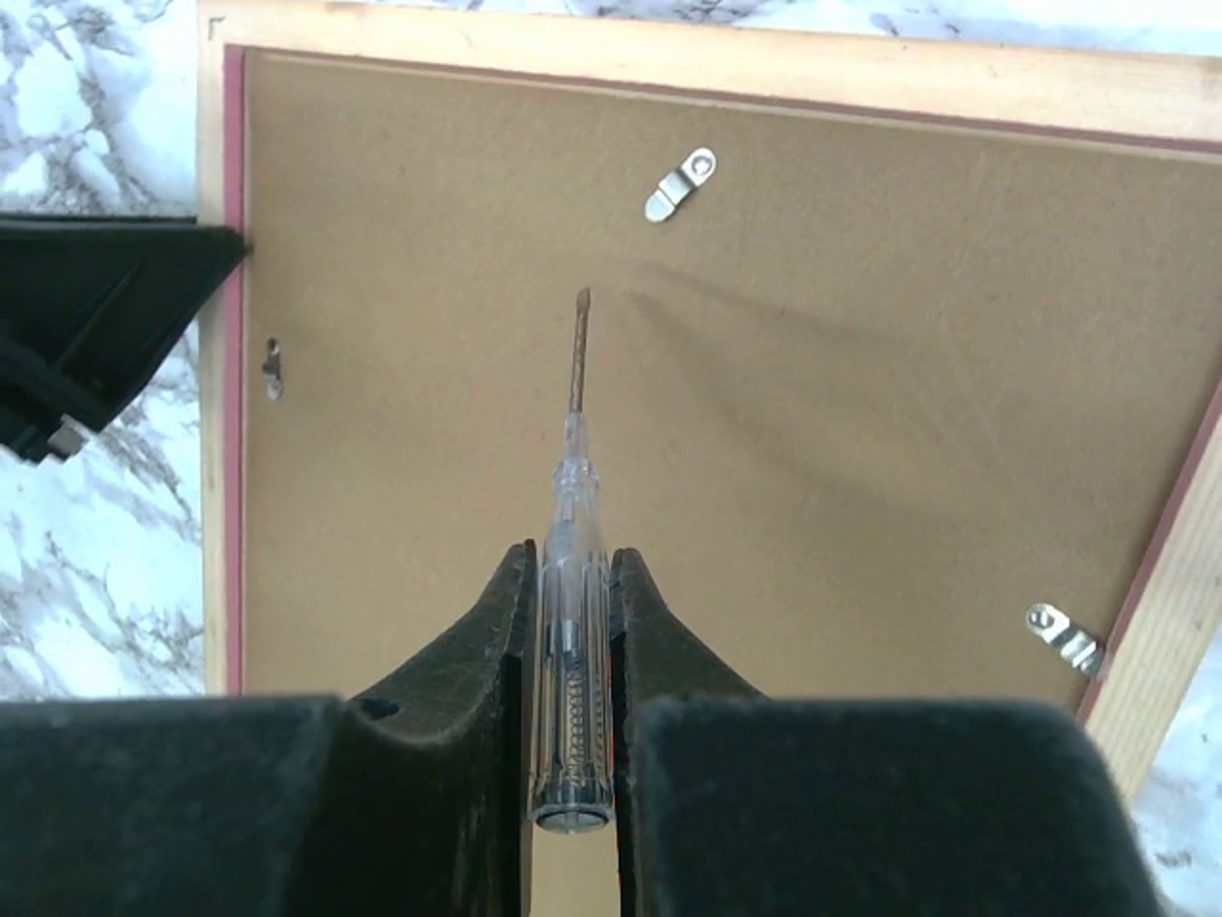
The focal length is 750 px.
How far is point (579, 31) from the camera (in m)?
0.197
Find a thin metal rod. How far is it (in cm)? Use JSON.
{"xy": [583, 297], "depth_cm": 22.4}
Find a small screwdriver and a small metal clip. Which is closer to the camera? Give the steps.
Small screwdriver: pixel (569, 797), depth ≈ 9.6 cm
Small metal clip: pixel (697, 167), depth ≈ 20.1 cm
Comparison: 9.6 < 20.1
Answer: small screwdriver
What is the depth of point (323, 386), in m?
0.283
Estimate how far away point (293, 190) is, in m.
0.267
